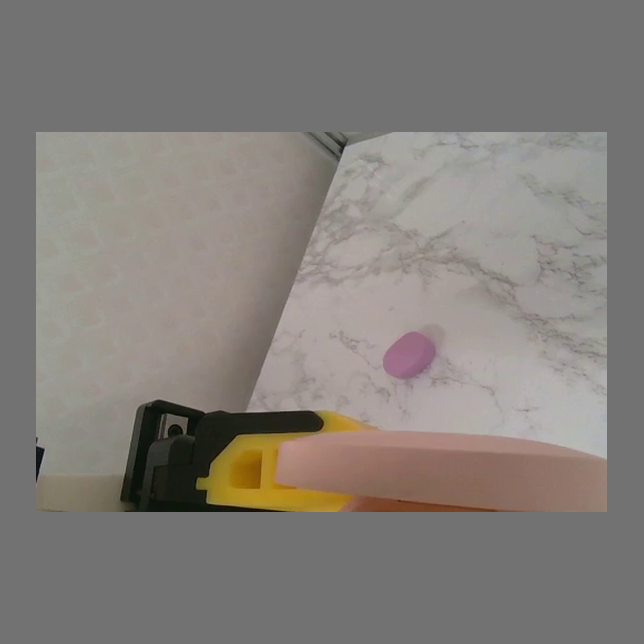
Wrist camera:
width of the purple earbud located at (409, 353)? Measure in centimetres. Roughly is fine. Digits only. 6
